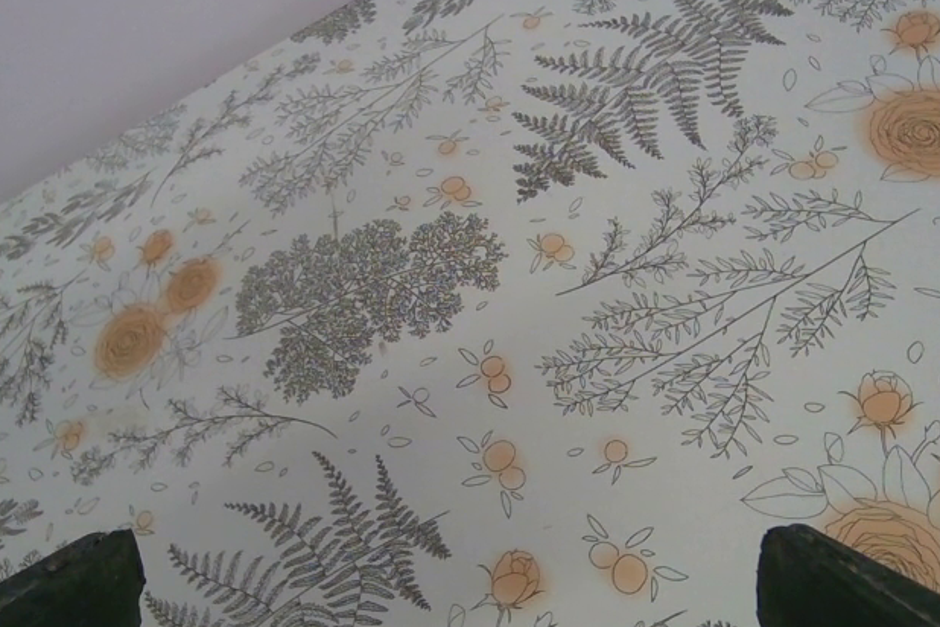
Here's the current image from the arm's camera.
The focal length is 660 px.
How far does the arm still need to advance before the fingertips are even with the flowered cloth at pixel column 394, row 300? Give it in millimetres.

Roughly 199 mm ahead of the tips.

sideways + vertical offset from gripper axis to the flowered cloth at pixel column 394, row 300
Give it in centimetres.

It's 2.2 cm left and 4.1 cm down in the gripper's frame.

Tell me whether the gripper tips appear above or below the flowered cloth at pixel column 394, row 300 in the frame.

The gripper tips appear below the flowered cloth at pixel column 394, row 300 in the frame.

